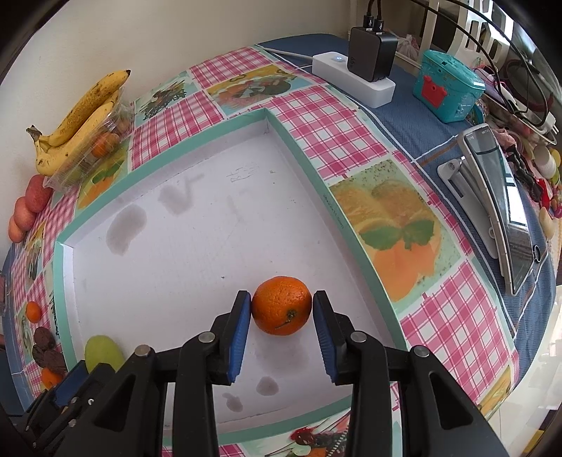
Prompt: Give me the range from the camera to the point at <221, 158>.
Response: 0.181 m

Prompt: the point at <192, 156> further from lens than the point at <437, 245>
Response: Yes

Prompt: depth of the point at <270, 116>
Response: 0.161 m

Prompt: How far is the point at <307, 349> from me, looking through this camera?
Response: 0.128 m

Prompt: Would the point at <251, 278> be more than 0.3 m from the camera in this shot?
Response: No

Prompt: What's the distance from my viewpoint to the point at <300, 229>?
Response: 0.153 m

Prompt: How long would a straight line from the point at <300, 229> to the point at <270, 116> be?
Response: 0.100 m

